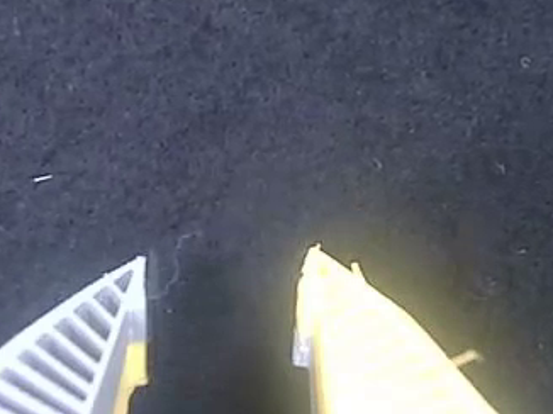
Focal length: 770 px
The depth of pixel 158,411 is 0.140 m.
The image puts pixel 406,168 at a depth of 0.148 m.
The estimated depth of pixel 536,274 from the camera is 0.156 m.
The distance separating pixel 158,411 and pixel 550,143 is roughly 0.091 m.
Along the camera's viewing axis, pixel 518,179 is 0.154 m out.
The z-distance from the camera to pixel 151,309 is 0.139 m.
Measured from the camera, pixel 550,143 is 0.155 m away.
